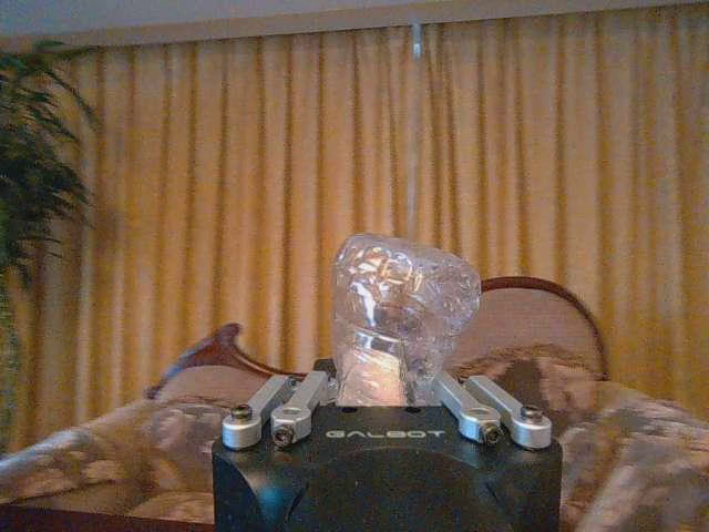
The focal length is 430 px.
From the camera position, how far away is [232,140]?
7.311ft

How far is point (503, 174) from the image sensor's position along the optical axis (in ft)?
6.77

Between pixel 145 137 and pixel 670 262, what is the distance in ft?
8.64

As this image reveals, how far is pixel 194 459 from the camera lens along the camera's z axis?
132.6 centimetres

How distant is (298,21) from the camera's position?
6.703 feet

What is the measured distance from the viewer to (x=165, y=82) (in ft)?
7.51

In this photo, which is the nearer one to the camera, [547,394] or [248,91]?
[547,394]

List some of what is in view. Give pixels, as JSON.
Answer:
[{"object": "crumpled clear plastic bottle", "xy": [401, 305]}]

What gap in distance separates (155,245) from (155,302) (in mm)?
296

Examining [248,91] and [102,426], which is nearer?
[102,426]

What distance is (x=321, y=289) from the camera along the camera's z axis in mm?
2155

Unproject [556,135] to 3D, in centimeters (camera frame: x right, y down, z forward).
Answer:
(98.0, -63.3, 203.9)

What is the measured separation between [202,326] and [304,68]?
1.41 meters

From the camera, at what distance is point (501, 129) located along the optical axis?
6.801 feet

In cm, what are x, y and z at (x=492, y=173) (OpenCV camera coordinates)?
(68.4, -45.9, 207.1)

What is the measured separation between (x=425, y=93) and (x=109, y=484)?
200.6cm

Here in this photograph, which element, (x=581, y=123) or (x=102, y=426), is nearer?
(x=102, y=426)

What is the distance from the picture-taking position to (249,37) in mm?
2227
